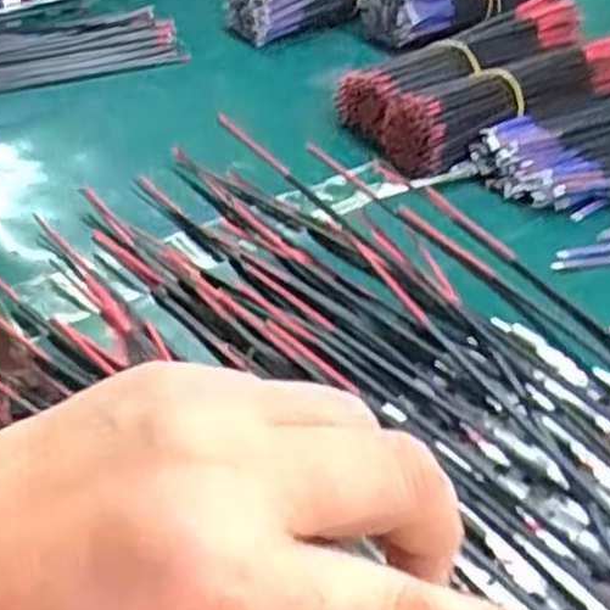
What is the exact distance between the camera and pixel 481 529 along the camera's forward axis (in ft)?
1.033

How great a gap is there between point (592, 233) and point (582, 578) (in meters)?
0.215

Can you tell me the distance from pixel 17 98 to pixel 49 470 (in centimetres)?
39.1

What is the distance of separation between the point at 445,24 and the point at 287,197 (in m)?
0.233

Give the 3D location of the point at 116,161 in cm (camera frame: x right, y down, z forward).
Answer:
(-10.3, -7.8, 47.5)

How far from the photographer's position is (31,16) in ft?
2.043

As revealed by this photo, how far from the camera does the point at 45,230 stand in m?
0.426

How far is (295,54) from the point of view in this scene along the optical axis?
0.624m

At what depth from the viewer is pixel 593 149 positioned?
0.508 metres

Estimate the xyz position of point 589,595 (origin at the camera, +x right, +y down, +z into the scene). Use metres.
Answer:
(0.088, 0.092, 0.305)

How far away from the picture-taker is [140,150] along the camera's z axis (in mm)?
489

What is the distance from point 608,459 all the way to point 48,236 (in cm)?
26.2

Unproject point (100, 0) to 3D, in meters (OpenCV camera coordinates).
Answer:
(-0.161, -0.238, 0.680)

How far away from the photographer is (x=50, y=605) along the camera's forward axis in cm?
18.5

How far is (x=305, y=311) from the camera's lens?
1.279 ft

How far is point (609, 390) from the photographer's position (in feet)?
1.254
